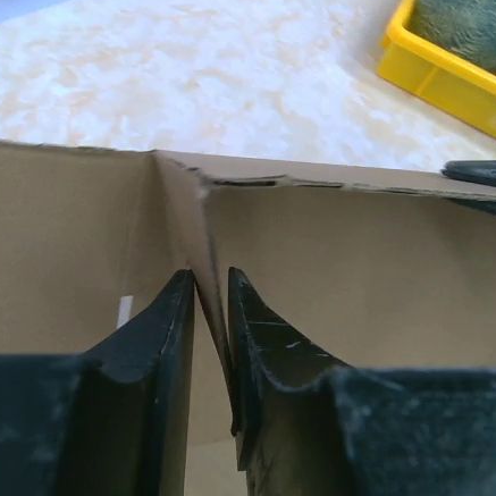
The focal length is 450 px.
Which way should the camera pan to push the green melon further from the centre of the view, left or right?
left
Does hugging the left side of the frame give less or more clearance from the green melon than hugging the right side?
more
